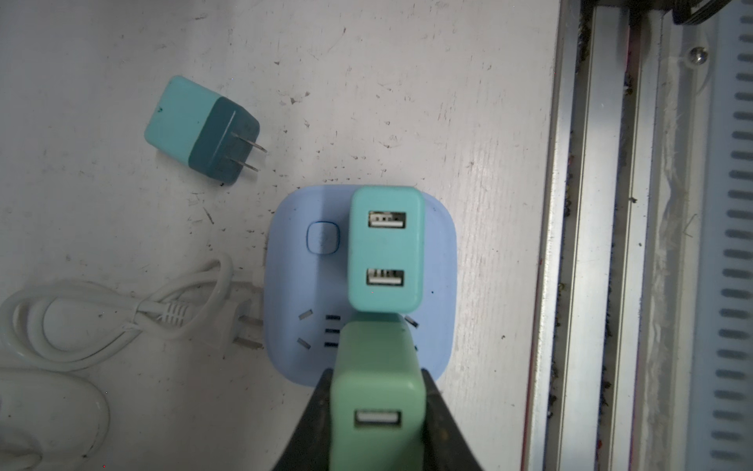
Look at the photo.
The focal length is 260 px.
Input: Do you think the white table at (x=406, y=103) or the teal two-port USB charger is closer to the camera? Format: JSON
Output: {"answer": "teal two-port USB charger"}
Input: What gripper opening do I need for the teal two-port USB charger in meters? Format: JSON
Output: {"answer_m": 0.027}
Input: What's the z-distance of the pale blue square socket from the camera in meters? Format: JSON
Output: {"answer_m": 0.133}
Input: How far apart, point to point, are the pale blue square socket at (x=293, y=281) and the white table in meters? Format: JSON
Output: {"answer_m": 0.120}
